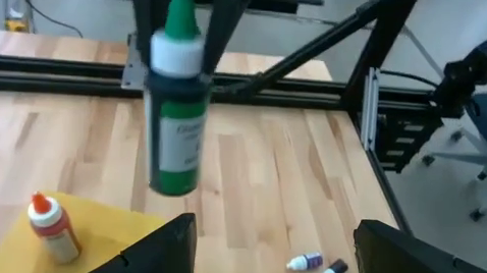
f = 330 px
Question: What is the remaining forward travel for the fingers to reach the green bottle @ (177, 89)? No need to be exact. Answer in a sentence.
Answer: The remaining forward travel before the fingers are even with the green bottle @ (177, 89) is 7 centimetres.

Question: Tell me the along-axis distance from the gripper's tips to the red bottle @ (48, 215). No need to be exact. Answer in a sentence.
Answer: In the gripper's forward direction, the gap from the tips to the red bottle @ (48, 215) measures 20 centimetres.

Question: how far sideways is the green bottle @ (177, 89) from the tool tip
No need to be exact. Answer in a sentence.
Answer: To be in line with the green bottle @ (177, 89), the fingertips should slide 5 centimetres left.

Question: Do I correct left or right to get aligned with the red bottle @ (48, 215)? Answer in a sentence.
Answer: The side of the gripper that the red bottle @ (48, 215) is on is the left.

Question: which way in the cam pic up or down so the jaws face the green bottle @ (177, 89)
Answer in a sentence.
Answer: To point right at the green bottle @ (177, 89), the image-frame shift for the gripper is up.

